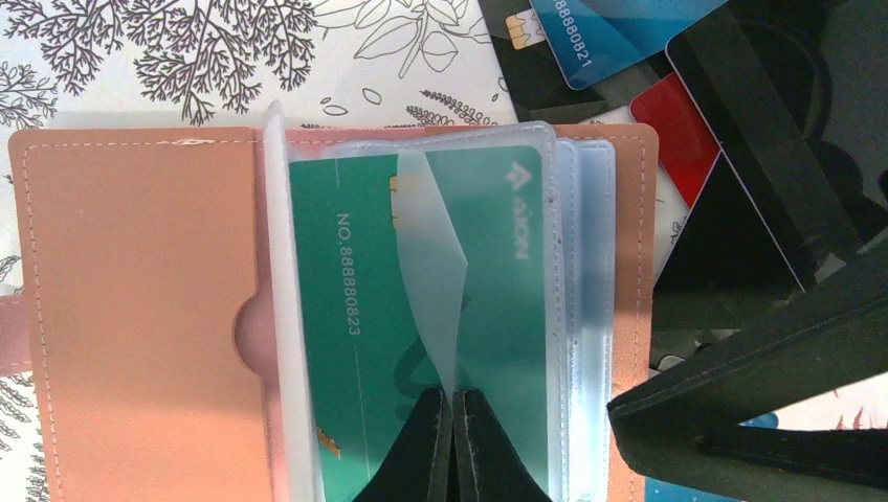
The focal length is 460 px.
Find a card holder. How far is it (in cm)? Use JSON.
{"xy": [112, 303], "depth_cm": 11.0}
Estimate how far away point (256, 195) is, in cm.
10.6
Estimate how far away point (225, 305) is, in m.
0.109
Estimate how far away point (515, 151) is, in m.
0.085
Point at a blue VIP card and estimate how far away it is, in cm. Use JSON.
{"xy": [605, 33], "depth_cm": 11.3}
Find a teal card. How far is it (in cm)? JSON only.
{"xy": [371, 370], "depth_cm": 9.9}
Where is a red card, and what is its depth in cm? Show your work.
Location: (661, 109)
Edges: (650, 88), (705, 181)
Span in the image = √((705 - 650)² + (181 - 88)²) = 108 px
Actual span ≈ 2.8 cm
Depth = focal length · actual span / span in the image = 460 · 2.8 / 108 = 11.9 cm
